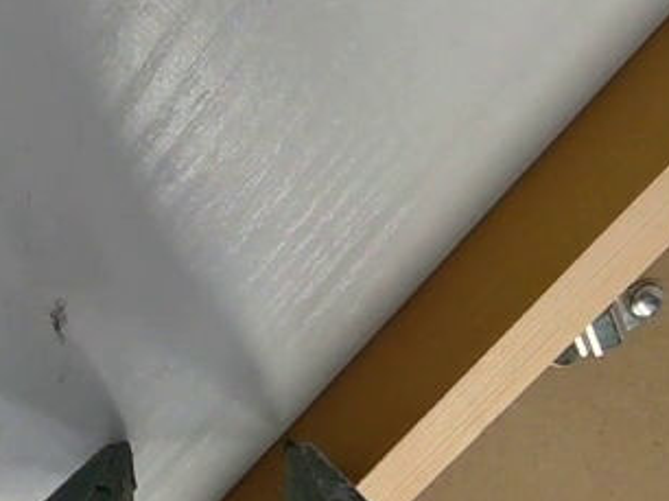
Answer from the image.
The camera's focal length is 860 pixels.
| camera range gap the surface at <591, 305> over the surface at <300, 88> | 0.028m. |
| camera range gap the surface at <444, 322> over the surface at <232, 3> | 0.037m. |
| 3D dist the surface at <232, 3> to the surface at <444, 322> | 0.063m. |
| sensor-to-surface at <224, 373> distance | 0.136m. |
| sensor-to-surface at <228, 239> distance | 0.123m. |
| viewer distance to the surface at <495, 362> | 0.140m. |
